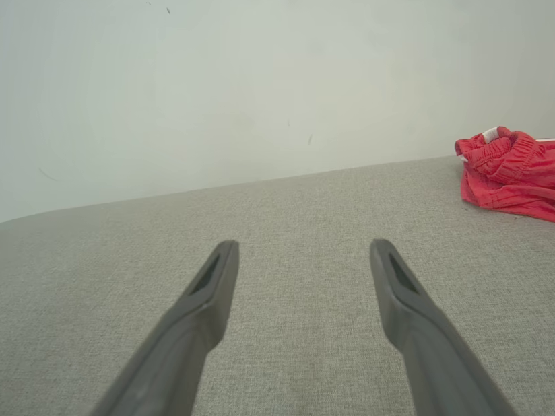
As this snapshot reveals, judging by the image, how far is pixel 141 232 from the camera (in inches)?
14.85

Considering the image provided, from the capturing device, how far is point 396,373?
0.17 meters

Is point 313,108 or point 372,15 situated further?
point 313,108

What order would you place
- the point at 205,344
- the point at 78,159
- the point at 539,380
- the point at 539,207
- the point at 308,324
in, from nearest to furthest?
the point at 205,344
the point at 539,380
the point at 308,324
the point at 539,207
the point at 78,159

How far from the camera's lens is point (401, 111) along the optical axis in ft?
1.70

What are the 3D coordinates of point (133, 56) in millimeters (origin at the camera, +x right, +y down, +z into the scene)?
(-231, -245, 559)

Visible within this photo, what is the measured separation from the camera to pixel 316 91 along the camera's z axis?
0.53 meters

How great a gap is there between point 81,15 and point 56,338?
1.667 feet

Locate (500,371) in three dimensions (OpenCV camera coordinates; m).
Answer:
(0.117, 0.087, 0.159)

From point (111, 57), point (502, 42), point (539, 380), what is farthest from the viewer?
point (111, 57)

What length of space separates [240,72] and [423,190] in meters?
0.36

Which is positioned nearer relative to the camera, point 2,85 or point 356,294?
point 356,294

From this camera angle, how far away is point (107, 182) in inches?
27.14

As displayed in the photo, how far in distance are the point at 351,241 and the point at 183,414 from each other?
223mm

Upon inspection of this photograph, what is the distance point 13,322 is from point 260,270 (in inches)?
8.48

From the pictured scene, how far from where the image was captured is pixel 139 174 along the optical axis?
0.67 m

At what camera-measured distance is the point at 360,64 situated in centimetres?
49.8

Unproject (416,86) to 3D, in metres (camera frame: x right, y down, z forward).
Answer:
(0.216, -0.190, 0.496)

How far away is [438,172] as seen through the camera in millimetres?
357

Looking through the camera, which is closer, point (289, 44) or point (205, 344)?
point (205, 344)

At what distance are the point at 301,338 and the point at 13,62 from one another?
2.289ft

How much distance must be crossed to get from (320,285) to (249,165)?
40.6 centimetres

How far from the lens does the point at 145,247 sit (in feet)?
1.14
